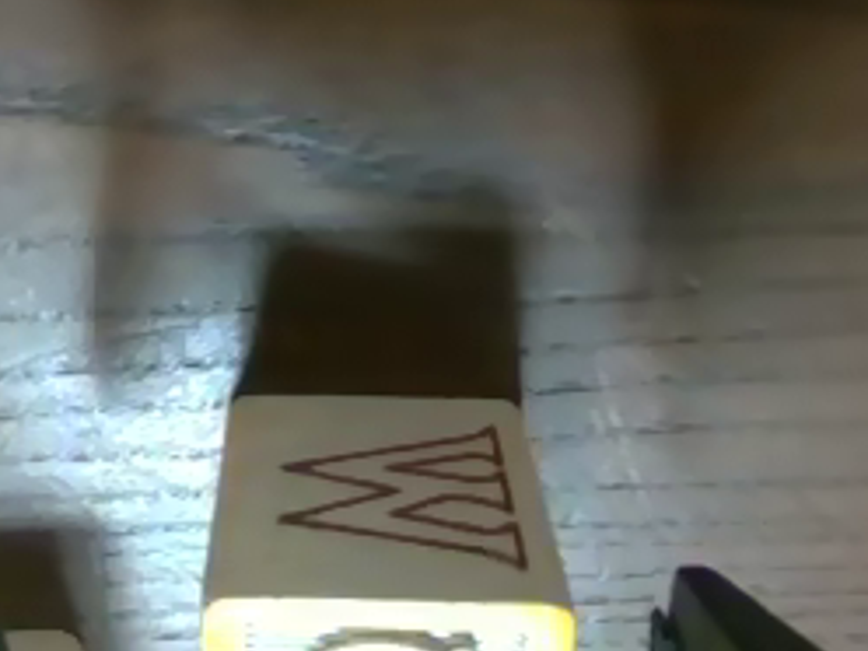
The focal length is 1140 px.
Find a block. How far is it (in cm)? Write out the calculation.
Pixel: (383, 593)
Opposite edges: (204, 626), (572, 626)
Span in the image = 572 - 204 = 368 px
Physical span ≈ 2.9 cm
Depth = focal length · physical span / span in the image = 1140 · 2.9 / 368 = 9.0 cm
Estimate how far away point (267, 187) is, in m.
0.107
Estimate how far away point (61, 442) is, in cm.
12.0
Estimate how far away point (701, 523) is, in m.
0.122
